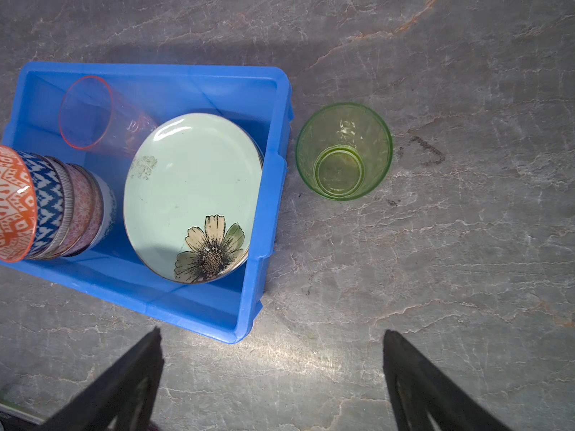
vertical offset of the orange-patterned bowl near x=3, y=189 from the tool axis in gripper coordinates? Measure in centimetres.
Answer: 2.5 centimetres down.
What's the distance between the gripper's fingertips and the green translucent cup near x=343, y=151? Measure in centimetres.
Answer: approx 25.4 centimetres
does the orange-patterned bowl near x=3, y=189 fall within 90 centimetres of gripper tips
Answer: Yes.
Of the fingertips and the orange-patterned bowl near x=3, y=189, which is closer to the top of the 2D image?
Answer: The orange-patterned bowl near x=3, y=189.
